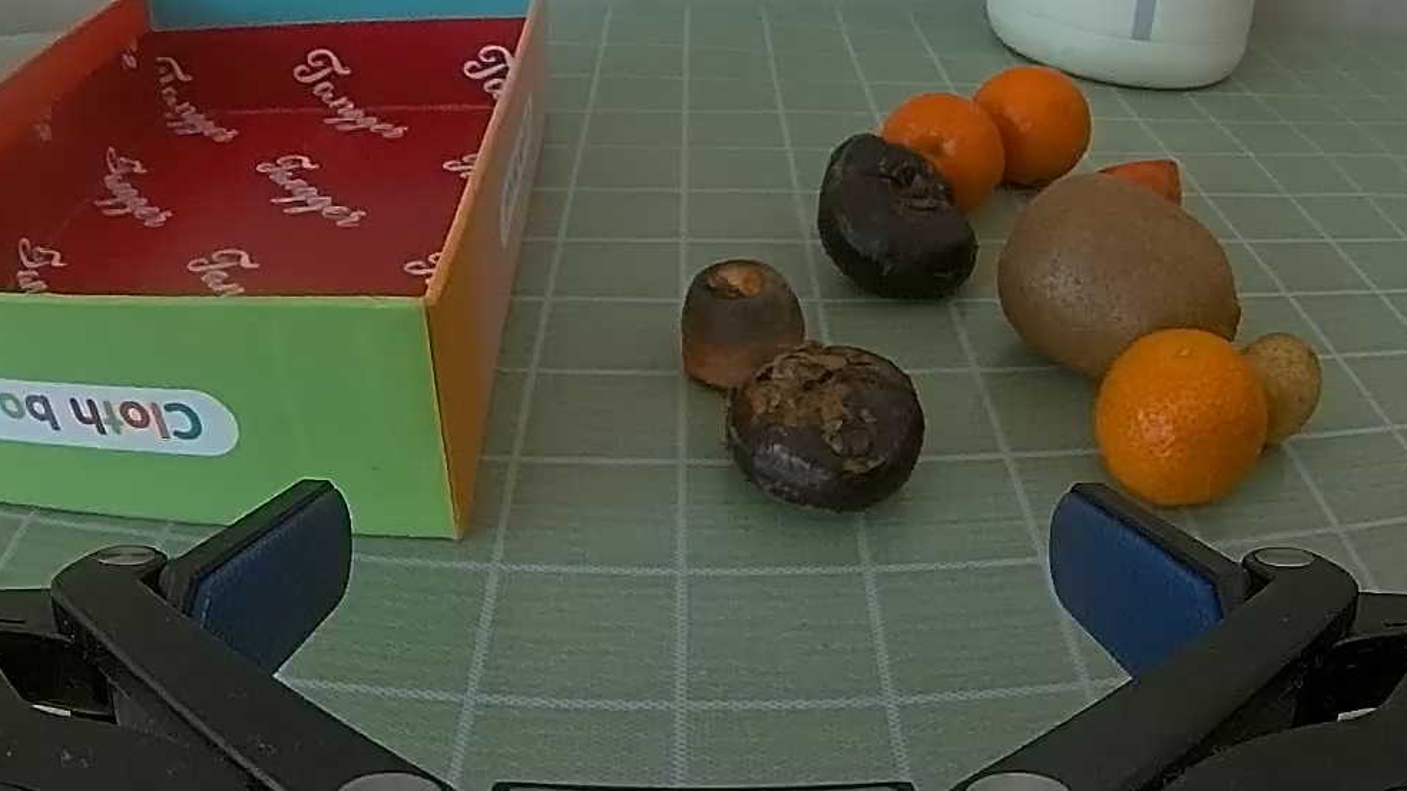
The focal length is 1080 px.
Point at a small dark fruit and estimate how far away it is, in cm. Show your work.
Position in the image: (741, 314)
Endpoints: (681, 352), (788, 282)
Span in the image = √((788 - 681)² + (352 - 282)²) = 128 px
Real span ≈ 3.0 cm
Depth = focal length × real span / span in the image = 1080 × 3.0 / 128 = 25.3 cm
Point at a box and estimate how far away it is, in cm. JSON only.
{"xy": [207, 261], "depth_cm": 30.1}
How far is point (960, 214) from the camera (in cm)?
32.7
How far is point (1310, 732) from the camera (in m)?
0.062
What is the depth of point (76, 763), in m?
0.058
